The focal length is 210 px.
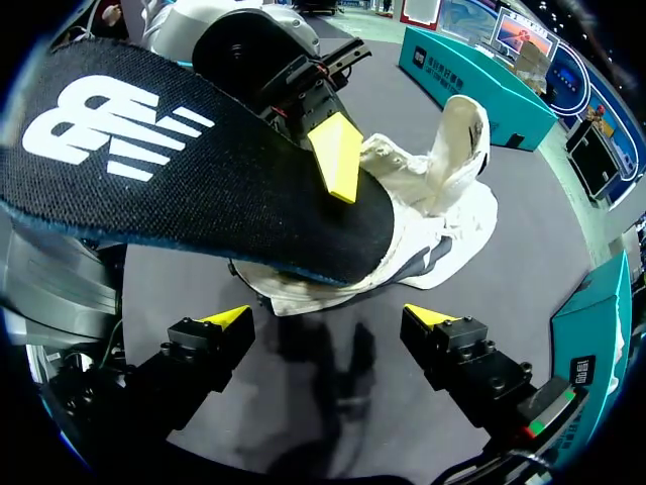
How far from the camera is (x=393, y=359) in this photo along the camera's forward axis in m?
0.178

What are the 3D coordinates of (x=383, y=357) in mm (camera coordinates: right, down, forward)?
(54, 121, 179)

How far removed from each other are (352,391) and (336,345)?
0.172 feet

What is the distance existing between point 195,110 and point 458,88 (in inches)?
17.84

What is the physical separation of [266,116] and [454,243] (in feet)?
0.610

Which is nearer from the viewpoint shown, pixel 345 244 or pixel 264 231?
pixel 264 231

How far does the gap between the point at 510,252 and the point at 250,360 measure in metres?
0.358

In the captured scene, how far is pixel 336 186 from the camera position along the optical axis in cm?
8.9

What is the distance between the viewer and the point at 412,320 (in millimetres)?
99

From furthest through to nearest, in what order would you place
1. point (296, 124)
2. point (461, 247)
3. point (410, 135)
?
point (410, 135) > point (461, 247) > point (296, 124)

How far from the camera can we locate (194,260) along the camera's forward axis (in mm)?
215

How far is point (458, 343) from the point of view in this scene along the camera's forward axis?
6.3 cm

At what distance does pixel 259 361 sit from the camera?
17.4cm

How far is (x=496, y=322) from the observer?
0.187 meters

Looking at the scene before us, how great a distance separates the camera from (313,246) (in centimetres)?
8.3

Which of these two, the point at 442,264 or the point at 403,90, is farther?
the point at 403,90

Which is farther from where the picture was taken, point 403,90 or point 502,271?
point 403,90

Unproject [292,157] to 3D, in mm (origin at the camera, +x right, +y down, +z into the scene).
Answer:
(-15, -31, 85)

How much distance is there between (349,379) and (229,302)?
0.468 ft

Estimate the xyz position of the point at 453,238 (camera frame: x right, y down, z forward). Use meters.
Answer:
(0.111, 0.006, 0.166)

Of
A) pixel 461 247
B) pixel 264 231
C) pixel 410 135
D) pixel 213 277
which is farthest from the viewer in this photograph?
pixel 410 135

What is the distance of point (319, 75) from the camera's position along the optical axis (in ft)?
0.360

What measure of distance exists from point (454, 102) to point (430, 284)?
170mm
